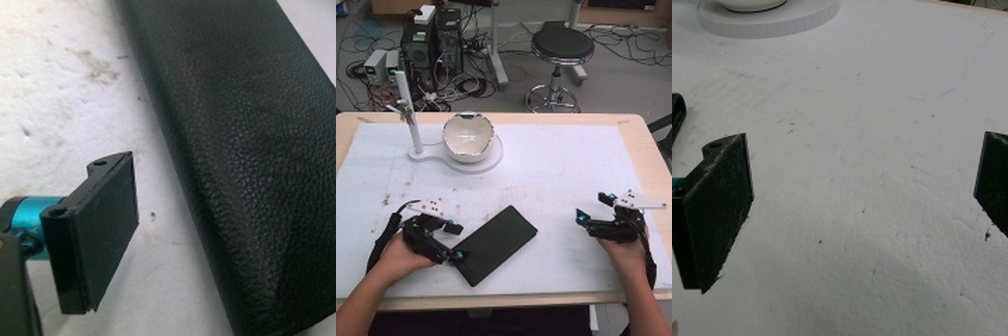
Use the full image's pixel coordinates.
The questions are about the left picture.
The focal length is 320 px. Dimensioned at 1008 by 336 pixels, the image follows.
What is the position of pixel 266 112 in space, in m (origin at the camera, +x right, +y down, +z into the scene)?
(0.043, -0.024, 0.134)

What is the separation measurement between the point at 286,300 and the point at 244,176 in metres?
0.045

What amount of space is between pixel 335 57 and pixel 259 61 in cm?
9.2

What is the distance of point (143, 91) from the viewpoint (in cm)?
14.9

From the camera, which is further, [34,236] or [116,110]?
[116,110]

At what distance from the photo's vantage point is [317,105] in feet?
0.466

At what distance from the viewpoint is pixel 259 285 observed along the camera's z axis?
97 millimetres

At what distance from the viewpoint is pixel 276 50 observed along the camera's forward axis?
158 mm

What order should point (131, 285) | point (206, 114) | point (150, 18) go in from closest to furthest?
1. point (131, 285)
2. point (206, 114)
3. point (150, 18)

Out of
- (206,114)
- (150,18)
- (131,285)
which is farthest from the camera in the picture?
(150,18)

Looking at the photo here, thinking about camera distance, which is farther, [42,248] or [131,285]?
[131,285]

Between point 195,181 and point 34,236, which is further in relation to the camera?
point 195,181

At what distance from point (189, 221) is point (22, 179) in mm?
59

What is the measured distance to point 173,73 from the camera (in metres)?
0.133

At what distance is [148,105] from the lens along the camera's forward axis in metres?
0.146

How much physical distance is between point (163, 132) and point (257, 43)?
7.3cm

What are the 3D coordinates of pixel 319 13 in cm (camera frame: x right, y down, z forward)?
(11.7, -12.1, 23.1)

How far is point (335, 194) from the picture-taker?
10.6 cm

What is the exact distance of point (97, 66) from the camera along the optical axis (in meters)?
0.151

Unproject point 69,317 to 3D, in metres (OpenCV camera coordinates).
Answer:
(-0.028, 0.043, 0.098)

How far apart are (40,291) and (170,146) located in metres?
0.065

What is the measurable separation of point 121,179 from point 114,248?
0.059 feet

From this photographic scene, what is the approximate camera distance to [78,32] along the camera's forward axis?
0.160 m
